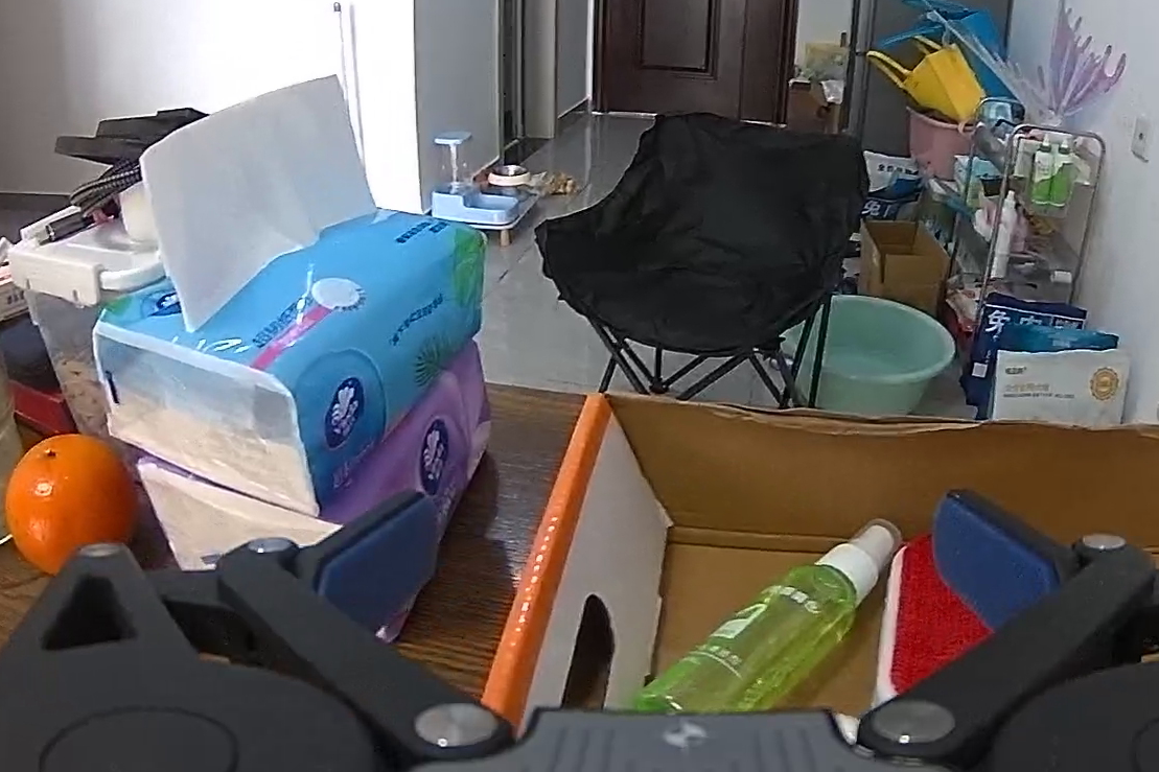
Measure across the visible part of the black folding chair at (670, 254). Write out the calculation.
True size ≈ 55.4 cm
Opposite edges: (534, 232), (839, 283)
Size in pixels = √((839 − 534)² + (283 − 232)²) = 309 px
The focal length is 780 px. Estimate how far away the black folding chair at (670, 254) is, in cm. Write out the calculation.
Depth = focal length × true size ÷ size in pixels = 780 × 55.4 ÷ 309 = 139.8 cm
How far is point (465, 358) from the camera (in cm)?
33.3
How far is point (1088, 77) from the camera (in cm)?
176.2
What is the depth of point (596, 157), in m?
3.617
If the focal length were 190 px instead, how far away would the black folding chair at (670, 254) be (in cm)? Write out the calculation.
Depth = focal length × true size ÷ size in pixels = 190 × 55.4 ÷ 309 = 34.1 cm
